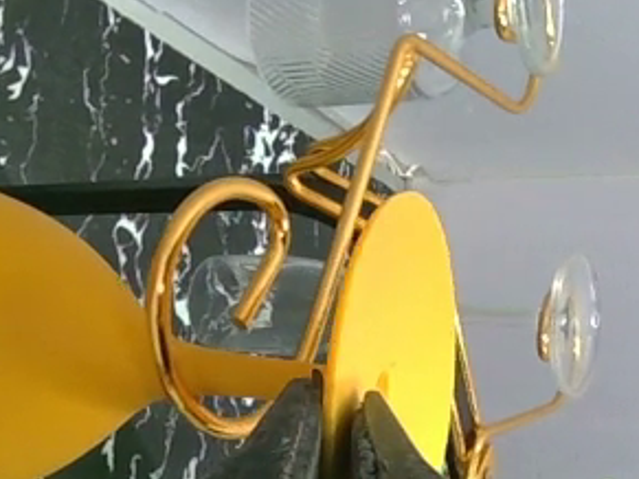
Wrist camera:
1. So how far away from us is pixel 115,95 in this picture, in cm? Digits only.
55.2
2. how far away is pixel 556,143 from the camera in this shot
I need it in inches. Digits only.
31.7
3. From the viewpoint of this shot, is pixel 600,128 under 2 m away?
yes
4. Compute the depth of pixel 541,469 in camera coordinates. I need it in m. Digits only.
0.811
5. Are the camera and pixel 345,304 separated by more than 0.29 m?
no
